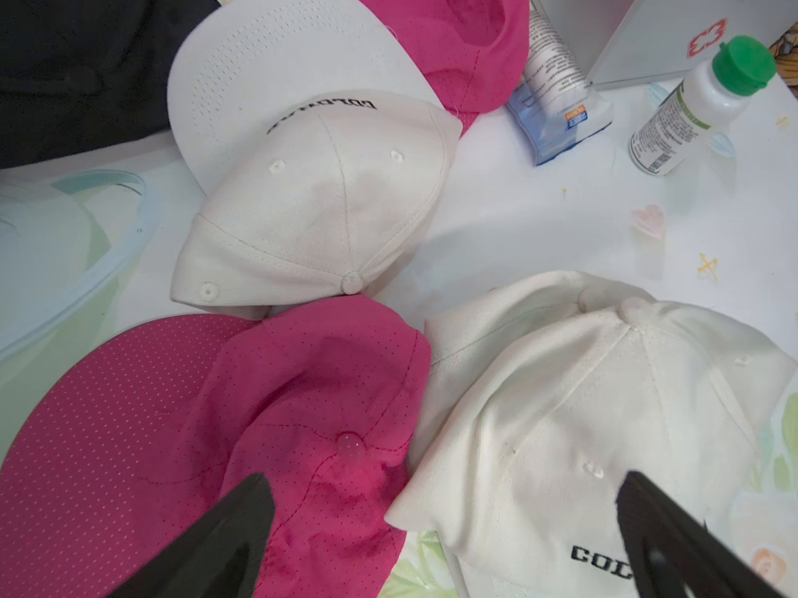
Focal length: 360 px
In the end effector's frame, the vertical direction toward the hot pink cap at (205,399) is down.
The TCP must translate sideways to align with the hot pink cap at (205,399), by 13 cm left.
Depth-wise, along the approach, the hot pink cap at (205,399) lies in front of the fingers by 8 cm.
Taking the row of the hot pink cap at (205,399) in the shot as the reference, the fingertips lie below it.
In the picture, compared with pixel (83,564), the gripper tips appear higher.
